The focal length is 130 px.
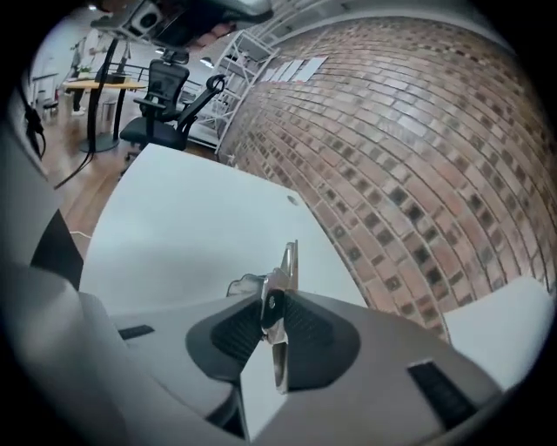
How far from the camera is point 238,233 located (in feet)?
0.822

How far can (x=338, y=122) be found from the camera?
48.9cm

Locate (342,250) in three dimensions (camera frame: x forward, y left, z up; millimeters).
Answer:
(441, -237, -107)

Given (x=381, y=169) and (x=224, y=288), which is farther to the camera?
(x=381, y=169)

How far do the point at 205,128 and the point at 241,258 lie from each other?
3.113m

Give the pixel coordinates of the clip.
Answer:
(287,262)

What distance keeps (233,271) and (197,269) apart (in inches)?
2.18

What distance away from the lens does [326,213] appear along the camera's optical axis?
50.6 centimetres

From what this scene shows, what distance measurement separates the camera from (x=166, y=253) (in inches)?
5.82

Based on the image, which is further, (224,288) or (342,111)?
(342,111)

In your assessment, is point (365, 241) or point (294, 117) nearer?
point (365, 241)

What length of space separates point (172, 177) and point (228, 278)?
247 mm

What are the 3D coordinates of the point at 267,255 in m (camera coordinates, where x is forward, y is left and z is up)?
(0.256, 0.019, -0.069)

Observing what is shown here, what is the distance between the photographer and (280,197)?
47.1 cm

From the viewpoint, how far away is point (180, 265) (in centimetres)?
15.1

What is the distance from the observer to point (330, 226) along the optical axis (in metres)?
0.489

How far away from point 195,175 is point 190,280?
249 millimetres

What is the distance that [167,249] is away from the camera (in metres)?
0.151
